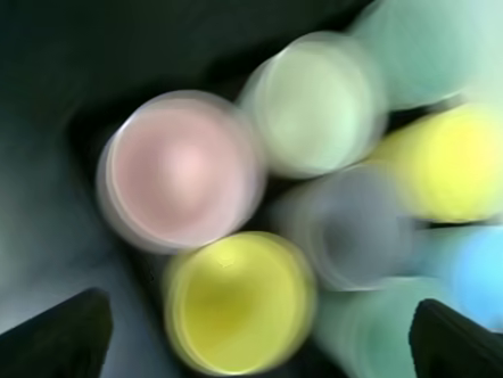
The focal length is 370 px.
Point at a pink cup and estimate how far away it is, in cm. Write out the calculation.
Pixel: (182, 171)
Edge pixels: (146, 103), (208, 243)
Size in the image = √((208 − 146)² + (243 − 103)²) = 153 px
Actual size ≈ 8.5 cm
Depth = focal length × actual size / size in the image = 370 × 8.5 / 153 = 20.6 cm
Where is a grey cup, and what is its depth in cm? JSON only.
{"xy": [346, 228], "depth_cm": 26.4}
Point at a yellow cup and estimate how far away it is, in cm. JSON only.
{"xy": [239, 302], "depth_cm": 22.5}
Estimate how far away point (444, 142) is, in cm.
29.9
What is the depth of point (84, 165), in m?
0.265
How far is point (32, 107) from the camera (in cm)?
25.3
